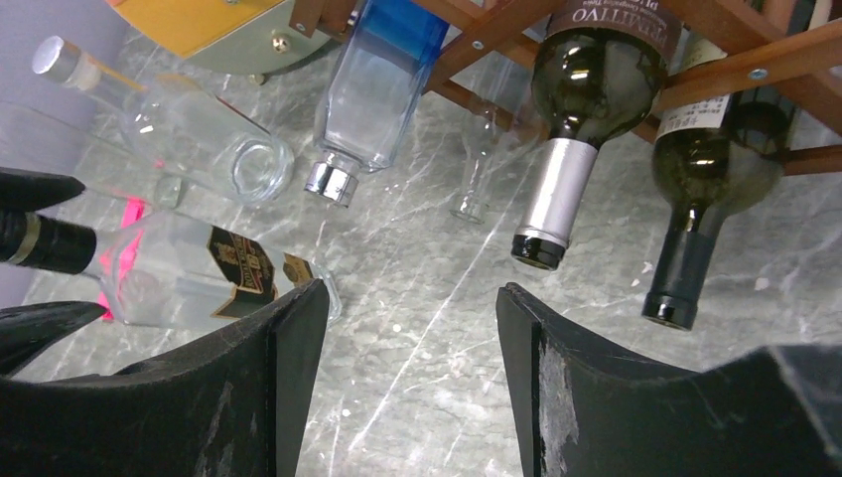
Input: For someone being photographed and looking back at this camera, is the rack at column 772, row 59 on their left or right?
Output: left
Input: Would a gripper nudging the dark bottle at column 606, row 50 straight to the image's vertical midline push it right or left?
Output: left
